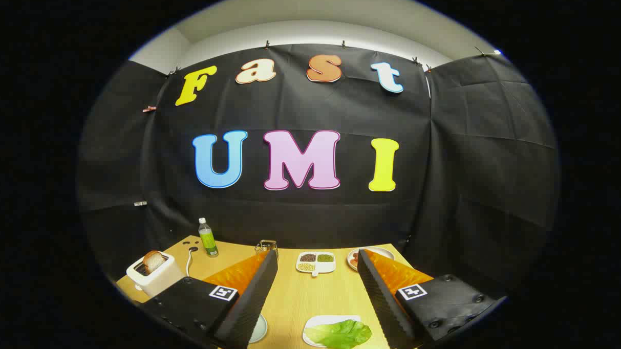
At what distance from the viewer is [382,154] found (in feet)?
2.529

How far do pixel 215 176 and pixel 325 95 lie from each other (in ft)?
2.333

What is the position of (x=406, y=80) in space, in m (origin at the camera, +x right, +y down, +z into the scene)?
(0.572, -0.685, 0.754)

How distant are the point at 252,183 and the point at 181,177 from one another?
1.541 feet

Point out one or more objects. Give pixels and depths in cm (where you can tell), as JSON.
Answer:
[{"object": "plate", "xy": [384, 253]}, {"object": "green bottle", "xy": [208, 239], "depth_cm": 57.6}, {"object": "white cable", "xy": [189, 262]}, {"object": "small glass jar", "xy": [266, 245]}, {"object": "white toaster", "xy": [153, 274]}, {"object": "white tray", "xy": [313, 322]}]

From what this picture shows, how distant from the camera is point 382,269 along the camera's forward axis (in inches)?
3.67

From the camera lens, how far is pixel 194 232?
780mm

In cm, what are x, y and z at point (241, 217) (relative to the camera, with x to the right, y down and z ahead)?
(-35.2, 24.4, 77.1)

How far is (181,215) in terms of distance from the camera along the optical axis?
2.529ft

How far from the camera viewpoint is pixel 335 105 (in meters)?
0.750

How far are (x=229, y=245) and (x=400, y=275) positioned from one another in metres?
0.872

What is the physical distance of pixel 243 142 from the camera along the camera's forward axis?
74.7cm

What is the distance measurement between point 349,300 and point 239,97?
108.1 cm

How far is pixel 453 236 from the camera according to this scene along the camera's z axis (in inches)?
24.63

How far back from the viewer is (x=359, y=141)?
2.499 feet
